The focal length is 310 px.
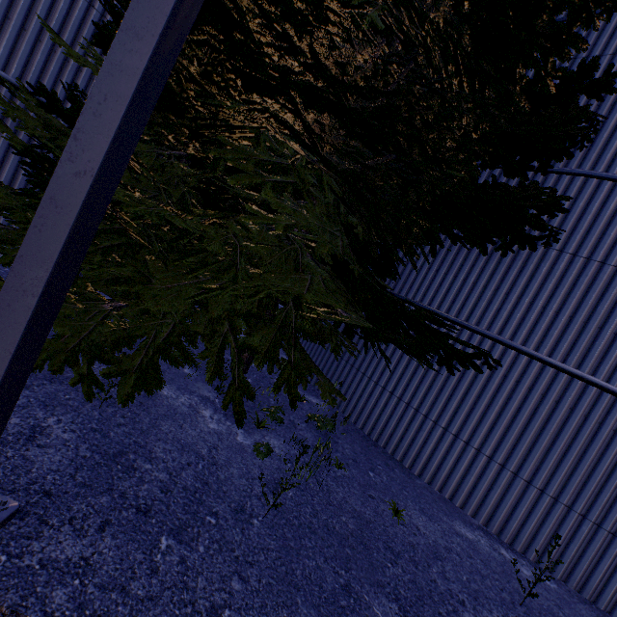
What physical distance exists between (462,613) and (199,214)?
5.65 meters

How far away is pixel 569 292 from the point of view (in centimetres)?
495

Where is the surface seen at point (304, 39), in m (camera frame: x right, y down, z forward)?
(-0.03, -1.93, 2.21)

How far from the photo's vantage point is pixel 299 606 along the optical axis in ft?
7.32

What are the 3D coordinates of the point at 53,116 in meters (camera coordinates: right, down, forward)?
(-4.34, -3.27, 5.25)

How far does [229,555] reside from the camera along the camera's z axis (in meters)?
2.34

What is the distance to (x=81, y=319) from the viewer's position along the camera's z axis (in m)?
3.03

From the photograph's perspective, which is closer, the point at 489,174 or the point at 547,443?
the point at 547,443

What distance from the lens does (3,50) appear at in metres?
4.64

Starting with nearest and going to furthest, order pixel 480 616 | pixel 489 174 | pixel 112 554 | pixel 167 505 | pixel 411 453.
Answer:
pixel 112 554, pixel 167 505, pixel 480 616, pixel 411 453, pixel 489 174

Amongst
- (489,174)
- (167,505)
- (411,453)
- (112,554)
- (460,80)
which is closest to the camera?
(112,554)

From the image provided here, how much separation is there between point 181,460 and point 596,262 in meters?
6.45

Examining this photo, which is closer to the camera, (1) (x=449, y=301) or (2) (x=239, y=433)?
(2) (x=239, y=433)

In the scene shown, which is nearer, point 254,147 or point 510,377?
point 254,147

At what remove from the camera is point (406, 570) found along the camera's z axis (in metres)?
3.12

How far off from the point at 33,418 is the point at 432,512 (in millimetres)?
5002

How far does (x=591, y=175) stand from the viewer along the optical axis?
16.7ft

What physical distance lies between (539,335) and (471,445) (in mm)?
2127

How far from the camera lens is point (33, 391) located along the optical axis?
2928mm

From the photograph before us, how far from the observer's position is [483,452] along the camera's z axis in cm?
509

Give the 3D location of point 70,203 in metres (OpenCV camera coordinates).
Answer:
(-1.11, -0.49, 1.44)

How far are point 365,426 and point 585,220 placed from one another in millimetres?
5245

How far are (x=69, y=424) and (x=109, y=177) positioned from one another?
2.40 m
